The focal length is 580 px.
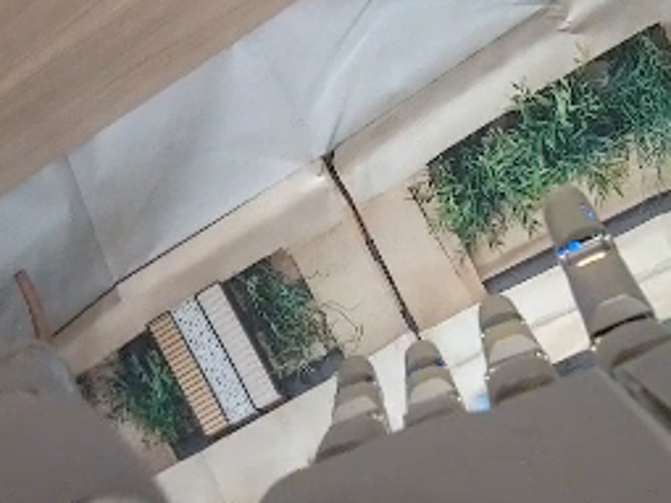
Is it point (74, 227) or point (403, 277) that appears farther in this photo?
point (74, 227)

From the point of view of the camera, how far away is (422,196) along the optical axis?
54.4cm

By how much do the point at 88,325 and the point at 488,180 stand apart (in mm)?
443

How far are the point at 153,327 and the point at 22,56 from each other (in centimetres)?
29.6

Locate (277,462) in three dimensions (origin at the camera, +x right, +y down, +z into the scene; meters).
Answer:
(-0.060, 0.201, 0.603)

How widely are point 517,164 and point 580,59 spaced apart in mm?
90

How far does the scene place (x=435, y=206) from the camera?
1.775 ft

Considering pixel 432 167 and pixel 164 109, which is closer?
pixel 432 167

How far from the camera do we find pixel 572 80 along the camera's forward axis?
469 millimetres

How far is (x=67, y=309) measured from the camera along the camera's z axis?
2.195 feet

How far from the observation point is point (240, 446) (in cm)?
60.8

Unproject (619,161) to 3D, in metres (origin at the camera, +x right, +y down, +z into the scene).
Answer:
(0.232, -0.067, 0.477)

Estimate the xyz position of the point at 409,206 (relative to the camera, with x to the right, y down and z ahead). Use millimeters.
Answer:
(69, -38, 550)

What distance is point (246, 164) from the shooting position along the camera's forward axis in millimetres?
579

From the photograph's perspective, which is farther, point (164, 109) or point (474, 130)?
point (164, 109)

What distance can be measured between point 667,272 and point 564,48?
0.194 m

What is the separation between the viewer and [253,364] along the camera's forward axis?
598mm

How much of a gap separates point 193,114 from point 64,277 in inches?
9.45

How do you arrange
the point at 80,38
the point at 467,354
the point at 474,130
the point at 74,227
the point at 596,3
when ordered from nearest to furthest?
the point at 80,38 → the point at 596,3 → the point at 474,130 → the point at 467,354 → the point at 74,227

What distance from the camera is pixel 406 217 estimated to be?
1.817 feet

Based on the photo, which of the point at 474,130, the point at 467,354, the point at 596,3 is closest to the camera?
the point at 596,3

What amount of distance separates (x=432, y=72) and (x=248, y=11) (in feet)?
0.538

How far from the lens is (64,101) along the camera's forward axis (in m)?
0.494
